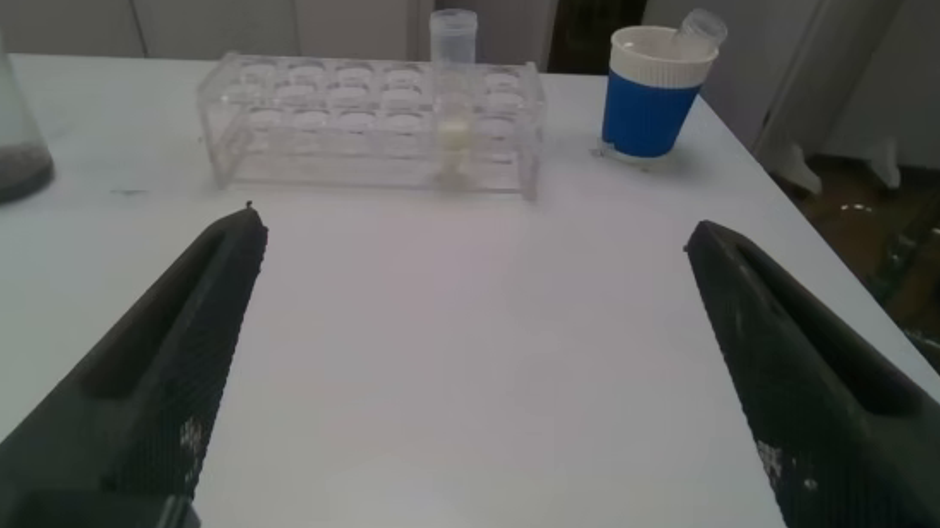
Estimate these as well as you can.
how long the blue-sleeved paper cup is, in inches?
4.2 in
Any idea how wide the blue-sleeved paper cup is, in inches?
2.5 in
